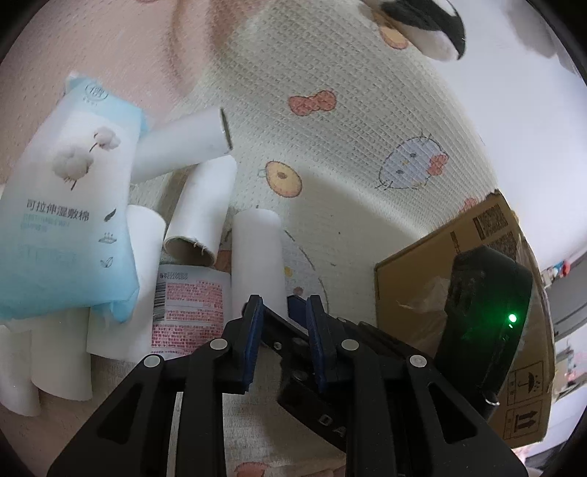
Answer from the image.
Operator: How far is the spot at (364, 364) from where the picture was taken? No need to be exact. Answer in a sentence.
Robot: From the look of it, the spot at (364, 364) is 7cm from the camera.
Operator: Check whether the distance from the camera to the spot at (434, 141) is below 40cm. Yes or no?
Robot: Yes
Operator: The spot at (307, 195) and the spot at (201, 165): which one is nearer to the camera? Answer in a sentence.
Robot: Measured from the camera, the closer of the spot at (307, 195) and the spot at (201, 165) is the spot at (201, 165).
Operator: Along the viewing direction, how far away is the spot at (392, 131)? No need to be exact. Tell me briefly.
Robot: The spot at (392, 131) lies at roughly 26cm from the camera.
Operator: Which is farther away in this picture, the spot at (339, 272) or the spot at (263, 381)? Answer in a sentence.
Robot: In this photo, of the spot at (339, 272) and the spot at (263, 381), the more distant one is the spot at (339, 272).
